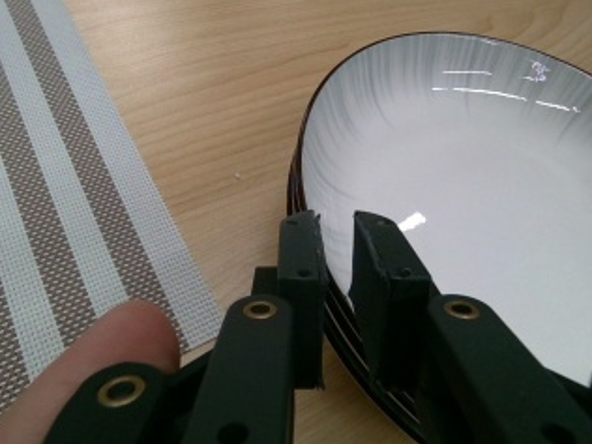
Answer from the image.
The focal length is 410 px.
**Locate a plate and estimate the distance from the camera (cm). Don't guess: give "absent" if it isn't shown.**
x=510, y=186, 19.0cm

